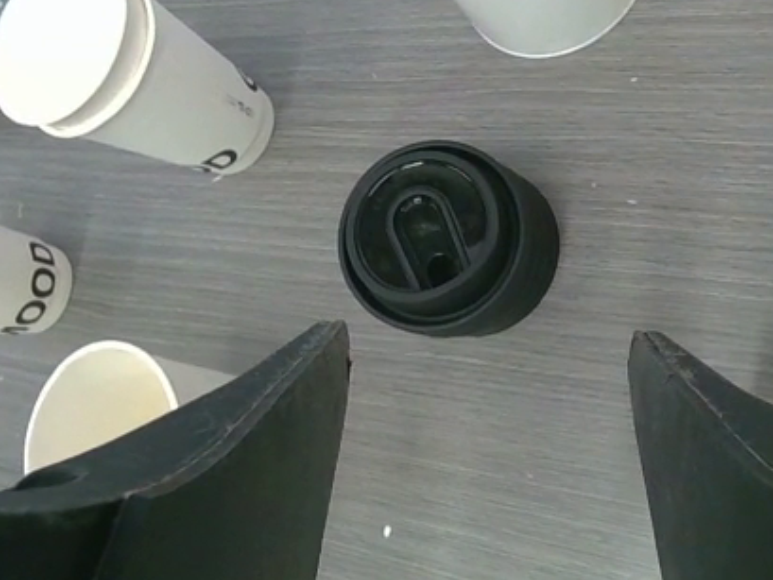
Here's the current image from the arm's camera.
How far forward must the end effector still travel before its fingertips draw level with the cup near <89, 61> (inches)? 8.1 in
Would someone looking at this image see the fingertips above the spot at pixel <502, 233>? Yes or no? no
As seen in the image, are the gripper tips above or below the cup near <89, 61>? below
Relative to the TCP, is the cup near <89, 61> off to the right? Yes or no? no
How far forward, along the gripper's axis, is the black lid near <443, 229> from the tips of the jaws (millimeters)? 136 mm
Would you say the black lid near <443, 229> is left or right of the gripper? left
